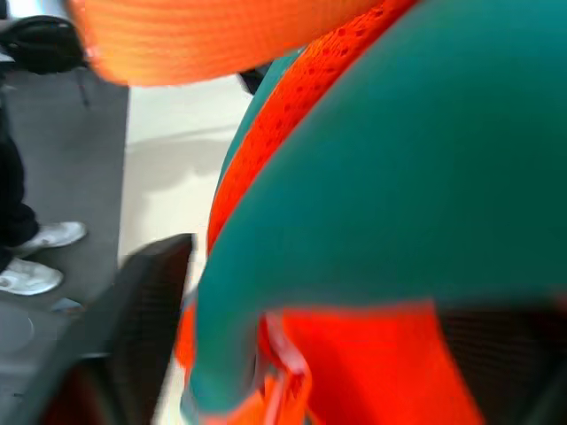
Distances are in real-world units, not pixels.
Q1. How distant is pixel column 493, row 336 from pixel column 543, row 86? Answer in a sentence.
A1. In the real scene, pixel column 543, row 86 and pixel column 493, row 336 are separated by 0.044 m, point to point.

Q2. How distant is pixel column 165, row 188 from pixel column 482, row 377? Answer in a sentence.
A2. In the real scene, pixel column 482, row 377 and pixel column 165, row 188 are separated by 0.380 m, point to point.

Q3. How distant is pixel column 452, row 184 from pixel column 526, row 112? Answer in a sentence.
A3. In the real scene, pixel column 526, row 112 and pixel column 452, row 184 are separated by 0.016 m, point to point.

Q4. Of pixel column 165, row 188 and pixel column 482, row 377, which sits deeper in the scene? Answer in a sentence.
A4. Ranking pixel column 165, row 188 and pixel column 482, row 377 by depth, the farther comes out as pixel column 165, row 188.

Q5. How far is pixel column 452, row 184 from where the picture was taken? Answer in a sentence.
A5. The distance from the camera to pixel column 452, row 184 comes out to 0.060 m.

